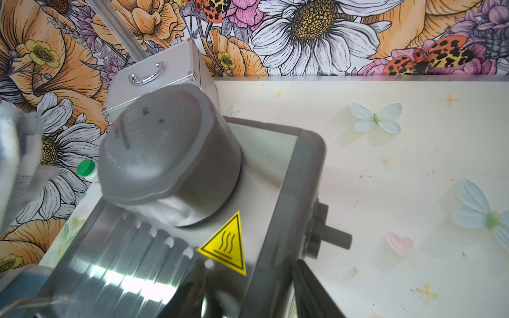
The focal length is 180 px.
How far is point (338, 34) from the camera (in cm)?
43.8
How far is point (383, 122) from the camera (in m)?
0.411
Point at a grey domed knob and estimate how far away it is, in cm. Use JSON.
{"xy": [165, 149], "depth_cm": 8.5}
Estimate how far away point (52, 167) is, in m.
0.509
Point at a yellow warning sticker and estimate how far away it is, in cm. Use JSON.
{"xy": [228, 244], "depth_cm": 10.4}
